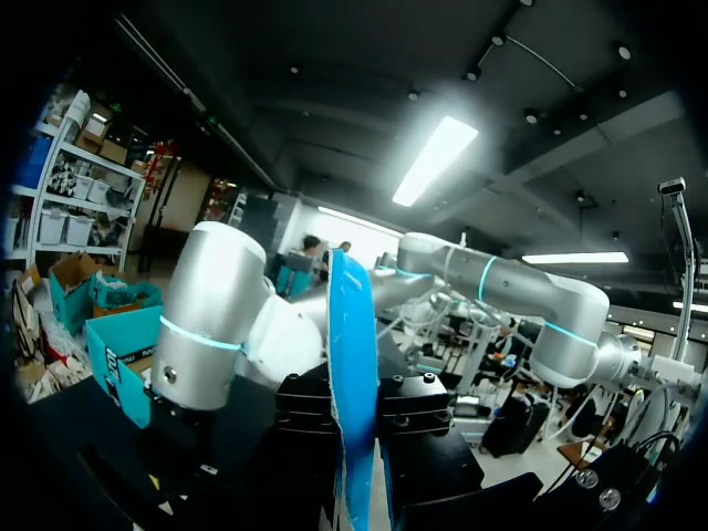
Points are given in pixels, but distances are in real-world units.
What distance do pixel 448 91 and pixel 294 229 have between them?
3.623m

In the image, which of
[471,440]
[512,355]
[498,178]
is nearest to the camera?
[471,440]

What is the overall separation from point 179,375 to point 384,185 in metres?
3.725

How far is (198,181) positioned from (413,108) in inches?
134.05

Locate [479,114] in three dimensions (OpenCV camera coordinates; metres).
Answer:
(1.056, -1.394, 1.528)

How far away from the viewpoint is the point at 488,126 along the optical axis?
1.619 metres

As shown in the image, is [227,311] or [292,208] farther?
[292,208]

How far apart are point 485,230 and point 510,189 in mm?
1725

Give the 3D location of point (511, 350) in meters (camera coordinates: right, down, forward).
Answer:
(1.459, 0.758, 1.825)

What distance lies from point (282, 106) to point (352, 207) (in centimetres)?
232.2

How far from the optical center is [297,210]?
4.320 m

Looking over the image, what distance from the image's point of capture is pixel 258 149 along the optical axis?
286.5 centimetres

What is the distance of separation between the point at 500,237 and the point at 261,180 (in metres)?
4.651

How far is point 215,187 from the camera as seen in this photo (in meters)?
3.303

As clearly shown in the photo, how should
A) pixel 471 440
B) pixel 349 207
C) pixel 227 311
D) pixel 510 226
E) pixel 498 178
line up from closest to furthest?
pixel 227 311 → pixel 471 440 → pixel 498 178 → pixel 510 226 → pixel 349 207

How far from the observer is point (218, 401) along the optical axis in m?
0.171

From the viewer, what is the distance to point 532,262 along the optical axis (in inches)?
142.23

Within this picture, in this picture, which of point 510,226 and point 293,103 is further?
point 510,226

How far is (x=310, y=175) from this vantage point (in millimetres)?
4173

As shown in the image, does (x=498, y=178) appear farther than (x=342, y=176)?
No

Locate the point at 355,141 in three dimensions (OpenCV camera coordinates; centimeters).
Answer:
(-6.0, -162.8, 259.7)

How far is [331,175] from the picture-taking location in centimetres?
377.5

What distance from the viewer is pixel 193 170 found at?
9.054 ft
